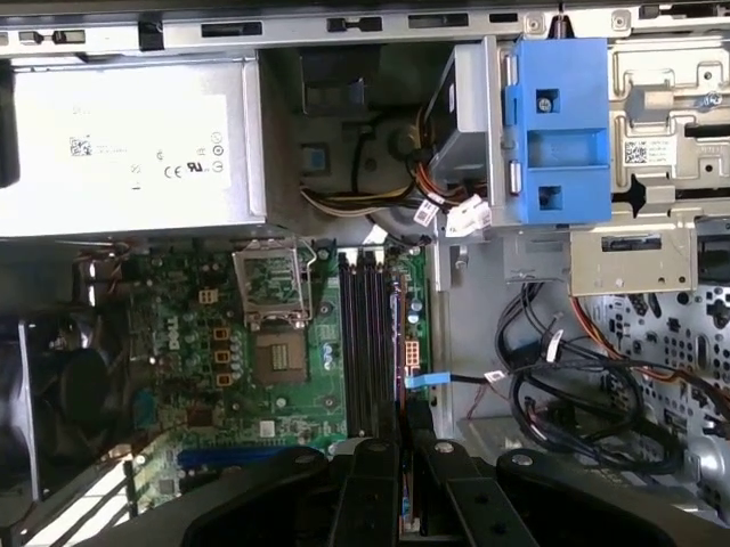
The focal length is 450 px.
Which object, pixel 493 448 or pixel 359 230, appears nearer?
pixel 493 448

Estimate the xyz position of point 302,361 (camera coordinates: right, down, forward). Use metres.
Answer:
(-0.050, 0.066, 0.356)

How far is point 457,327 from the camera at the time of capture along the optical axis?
14.73 inches

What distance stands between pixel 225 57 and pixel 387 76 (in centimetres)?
9.9

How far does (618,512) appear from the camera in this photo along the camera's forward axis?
8.4cm

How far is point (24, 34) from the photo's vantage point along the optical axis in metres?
0.198

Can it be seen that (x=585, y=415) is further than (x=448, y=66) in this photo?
Yes

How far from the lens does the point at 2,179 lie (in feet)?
0.687

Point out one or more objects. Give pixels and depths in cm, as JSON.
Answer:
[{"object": "PSU", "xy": [124, 148], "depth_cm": 21.0}]

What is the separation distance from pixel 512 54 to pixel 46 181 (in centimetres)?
22.5

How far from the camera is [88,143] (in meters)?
0.210

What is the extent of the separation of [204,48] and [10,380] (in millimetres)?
186

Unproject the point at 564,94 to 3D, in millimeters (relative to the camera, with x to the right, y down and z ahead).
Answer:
(88, -82, 198)

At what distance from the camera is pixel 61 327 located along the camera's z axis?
0.242 m

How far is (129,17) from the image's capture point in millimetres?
196

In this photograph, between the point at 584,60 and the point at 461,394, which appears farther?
the point at 461,394

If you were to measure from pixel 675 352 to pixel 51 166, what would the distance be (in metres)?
0.372

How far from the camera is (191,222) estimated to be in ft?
0.695
